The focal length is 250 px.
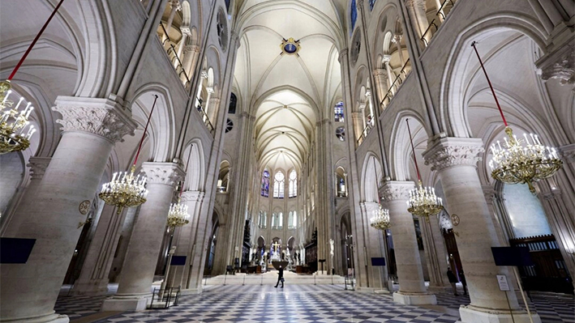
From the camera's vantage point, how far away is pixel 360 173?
12672mm

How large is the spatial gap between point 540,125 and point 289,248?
36.1 meters

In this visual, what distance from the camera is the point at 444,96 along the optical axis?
629cm

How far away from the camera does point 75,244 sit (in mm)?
4203

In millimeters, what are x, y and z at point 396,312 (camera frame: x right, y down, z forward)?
(2669, 3704, 6176)

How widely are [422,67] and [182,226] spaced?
392 inches

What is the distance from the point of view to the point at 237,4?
54.5 feet

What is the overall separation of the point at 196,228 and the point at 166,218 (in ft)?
9.34

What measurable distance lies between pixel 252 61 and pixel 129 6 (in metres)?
18.4

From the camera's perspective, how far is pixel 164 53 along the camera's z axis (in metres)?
7.00

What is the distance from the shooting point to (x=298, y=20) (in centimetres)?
2030

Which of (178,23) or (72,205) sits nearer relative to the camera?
(72,205)

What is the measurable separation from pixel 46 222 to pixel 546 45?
8005 millimetres

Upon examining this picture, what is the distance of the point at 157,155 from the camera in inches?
307

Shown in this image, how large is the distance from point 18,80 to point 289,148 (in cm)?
3208

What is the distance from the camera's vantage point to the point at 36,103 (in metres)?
9.84

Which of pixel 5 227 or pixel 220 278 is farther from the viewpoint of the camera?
pixel 220 278

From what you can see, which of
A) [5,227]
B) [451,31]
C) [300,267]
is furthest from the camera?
[300,267]

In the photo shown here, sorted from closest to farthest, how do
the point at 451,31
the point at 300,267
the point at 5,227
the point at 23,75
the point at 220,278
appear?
the point at 451,31, the point at 23,75, the point at 5,227, the point at 220,278, the point at 300,267

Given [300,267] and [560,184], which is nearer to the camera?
[560,184]

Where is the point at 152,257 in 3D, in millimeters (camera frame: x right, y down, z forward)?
(-3730, 2658, 6926)

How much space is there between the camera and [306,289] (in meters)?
12.0

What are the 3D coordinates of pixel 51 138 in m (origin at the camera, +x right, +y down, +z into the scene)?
(-9.39, -0.90, 10.01)
